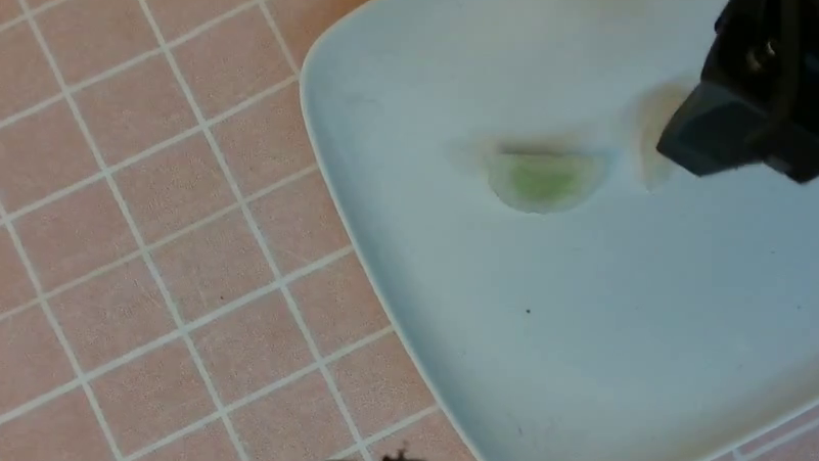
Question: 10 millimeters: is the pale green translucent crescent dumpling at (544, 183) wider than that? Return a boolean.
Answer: True

